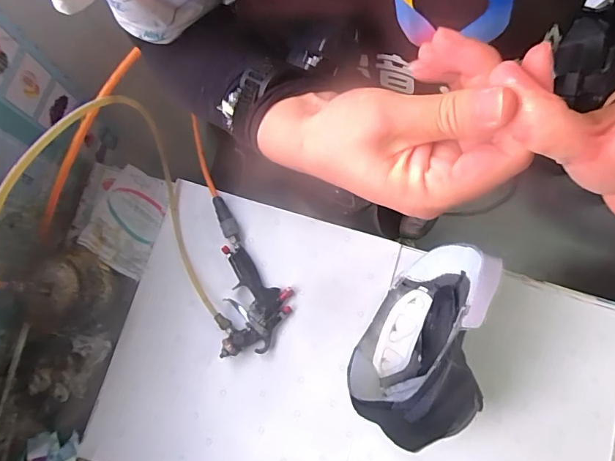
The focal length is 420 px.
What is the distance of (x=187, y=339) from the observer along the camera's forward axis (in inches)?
28.14

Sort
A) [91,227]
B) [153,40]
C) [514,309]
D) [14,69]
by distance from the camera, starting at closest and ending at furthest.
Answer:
[153,40] → [14,69] → [91,227] → [514,309]

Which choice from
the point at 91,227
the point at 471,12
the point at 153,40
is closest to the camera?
the point at 471,12

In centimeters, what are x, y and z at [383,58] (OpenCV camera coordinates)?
(5.9, -13.5, 32.7)

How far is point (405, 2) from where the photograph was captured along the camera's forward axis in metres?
0.264

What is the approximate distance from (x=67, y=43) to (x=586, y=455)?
39.75 inches

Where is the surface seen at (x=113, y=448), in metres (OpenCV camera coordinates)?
(-0.305, 0.343, 0.672)

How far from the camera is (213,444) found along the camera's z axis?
0.679 m

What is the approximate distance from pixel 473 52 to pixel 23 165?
0.426 metres

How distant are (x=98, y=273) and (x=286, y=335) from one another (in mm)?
308

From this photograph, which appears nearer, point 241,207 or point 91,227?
point 91,227

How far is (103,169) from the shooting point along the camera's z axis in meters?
0.741

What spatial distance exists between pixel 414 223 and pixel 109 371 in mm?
545

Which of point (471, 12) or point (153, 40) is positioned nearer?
point (471, 12)

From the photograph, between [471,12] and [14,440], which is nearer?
[471,12]

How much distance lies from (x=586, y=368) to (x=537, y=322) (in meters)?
0.096

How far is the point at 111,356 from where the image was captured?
691 millimetres

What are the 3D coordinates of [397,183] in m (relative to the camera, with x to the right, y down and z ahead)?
(0.045, -0.024, 0.215)

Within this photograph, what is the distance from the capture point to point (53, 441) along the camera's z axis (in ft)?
2.198

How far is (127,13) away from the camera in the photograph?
30.6cm

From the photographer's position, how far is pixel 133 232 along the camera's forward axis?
0.711 metres

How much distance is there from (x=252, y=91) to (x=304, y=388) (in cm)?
53.5

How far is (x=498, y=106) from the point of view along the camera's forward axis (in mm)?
176
